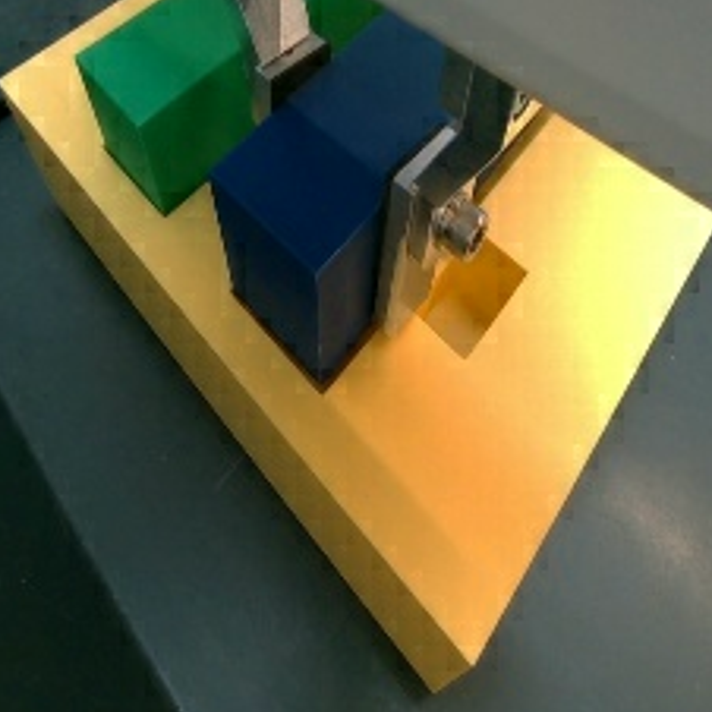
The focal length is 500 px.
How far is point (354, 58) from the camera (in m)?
0.14
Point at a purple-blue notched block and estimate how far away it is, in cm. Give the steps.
Pixel: (300, 203)
Edges: (230, 153), (381, 208)
Size in pixels = sqrt((381 - 230)**2 + (208 - 153)**2) = 161 px
Actual size ~ 3.9 cm
Distance = focal length * actual size / size in pixels = 500 * 3.9 / 161 = 12.1 cm
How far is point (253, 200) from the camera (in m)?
0.12
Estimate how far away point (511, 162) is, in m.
0.18
